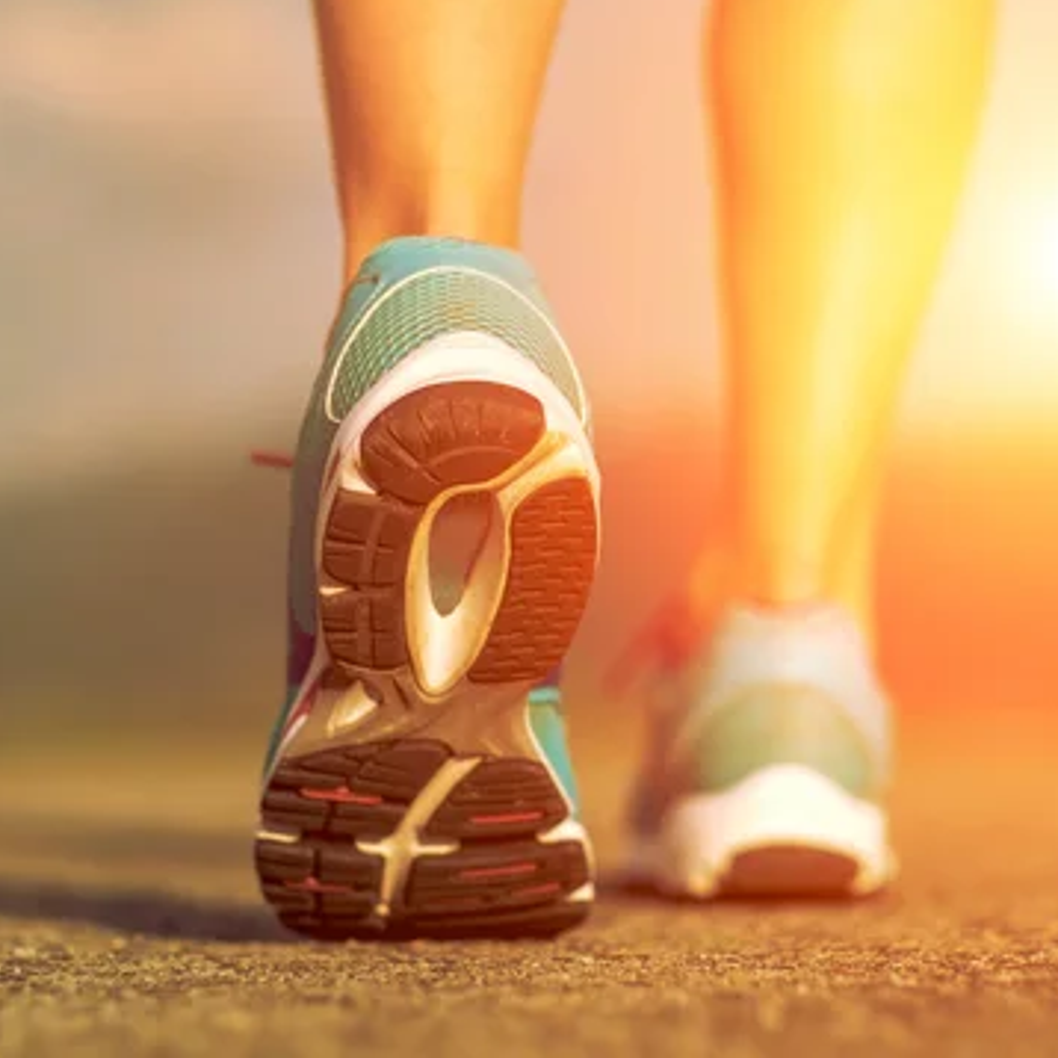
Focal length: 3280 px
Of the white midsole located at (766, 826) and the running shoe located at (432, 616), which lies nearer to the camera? The running shoe.
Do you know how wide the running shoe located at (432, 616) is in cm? Approximately 8.1 cm.
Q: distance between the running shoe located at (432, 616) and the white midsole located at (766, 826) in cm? Approximately 25.0 cm.
